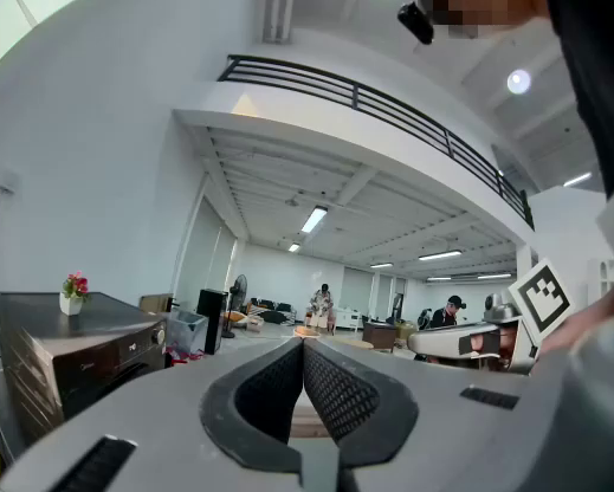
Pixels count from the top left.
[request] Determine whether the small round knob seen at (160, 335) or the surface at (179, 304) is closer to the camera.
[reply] Closer: the small round knob seen at (160, 335)
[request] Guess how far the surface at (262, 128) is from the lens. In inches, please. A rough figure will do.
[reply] Approximately 55 inches.
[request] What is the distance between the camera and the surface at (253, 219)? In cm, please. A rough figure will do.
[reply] It's roughly 463 centimeters from the lens.
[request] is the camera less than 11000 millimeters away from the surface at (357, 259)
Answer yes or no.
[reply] Yes.
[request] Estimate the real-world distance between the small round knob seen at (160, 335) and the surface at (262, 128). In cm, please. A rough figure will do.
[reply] roughly 167 centimeters
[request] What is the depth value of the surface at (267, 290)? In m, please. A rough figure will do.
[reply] 6.24 meters from the camera.
